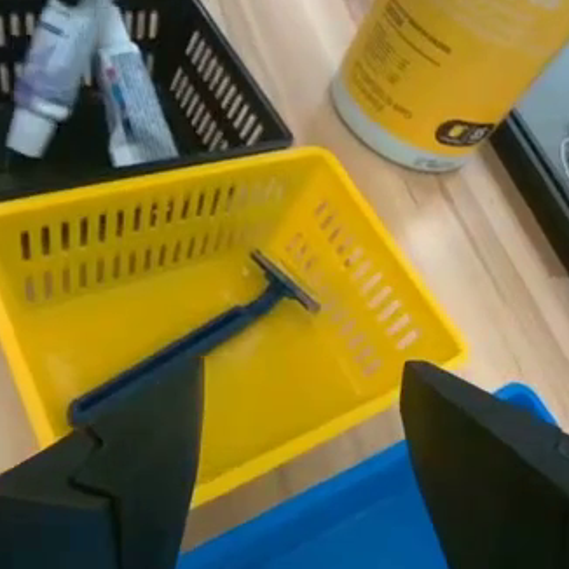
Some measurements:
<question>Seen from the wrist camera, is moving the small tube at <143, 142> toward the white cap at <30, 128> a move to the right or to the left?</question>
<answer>left</answer>
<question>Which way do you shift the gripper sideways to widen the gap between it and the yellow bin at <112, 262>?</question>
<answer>right</answer>
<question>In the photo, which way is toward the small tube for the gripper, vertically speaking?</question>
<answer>up</answer>
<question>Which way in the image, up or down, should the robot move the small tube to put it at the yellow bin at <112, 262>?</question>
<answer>down</answer>
